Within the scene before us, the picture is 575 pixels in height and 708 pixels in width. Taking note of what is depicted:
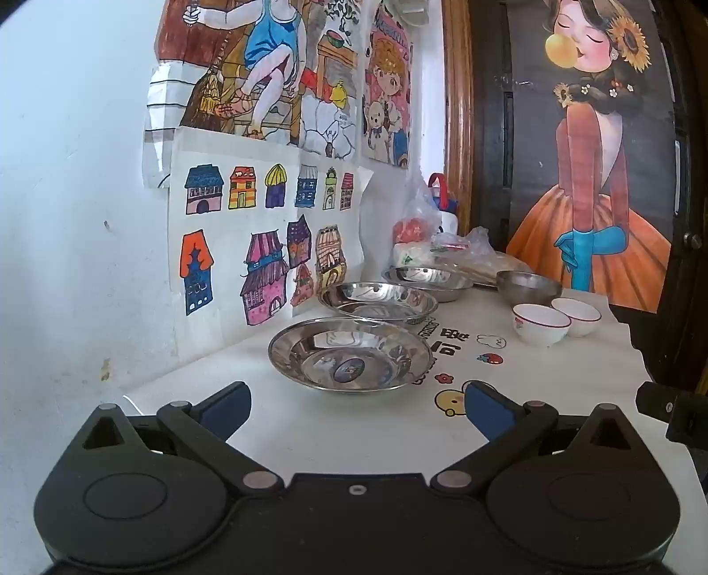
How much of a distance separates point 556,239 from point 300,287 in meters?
0.865

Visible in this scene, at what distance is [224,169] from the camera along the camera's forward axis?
11.97 inches

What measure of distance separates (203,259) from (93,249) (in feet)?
0.404

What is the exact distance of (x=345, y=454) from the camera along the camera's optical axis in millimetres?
218

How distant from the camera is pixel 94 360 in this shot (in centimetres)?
21.3

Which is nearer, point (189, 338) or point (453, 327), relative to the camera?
point (189, 338)

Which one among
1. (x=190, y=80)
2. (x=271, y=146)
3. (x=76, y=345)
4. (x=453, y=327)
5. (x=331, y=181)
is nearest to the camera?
(x=76, y=345)

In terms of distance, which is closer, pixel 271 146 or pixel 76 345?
pixel 76 345

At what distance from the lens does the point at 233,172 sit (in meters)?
0.315

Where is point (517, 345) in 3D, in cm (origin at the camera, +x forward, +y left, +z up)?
(39.6, -20.9, -5.3)

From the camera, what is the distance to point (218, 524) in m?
0.044

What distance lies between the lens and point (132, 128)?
201mm

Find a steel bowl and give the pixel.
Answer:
[529, 283]

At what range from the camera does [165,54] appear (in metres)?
0.193

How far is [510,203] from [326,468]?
100.0cm

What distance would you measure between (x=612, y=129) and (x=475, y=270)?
752mm

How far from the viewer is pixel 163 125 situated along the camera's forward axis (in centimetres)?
22.4

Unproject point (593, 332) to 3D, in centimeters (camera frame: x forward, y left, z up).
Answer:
(43.6, -38.1, -4.4)
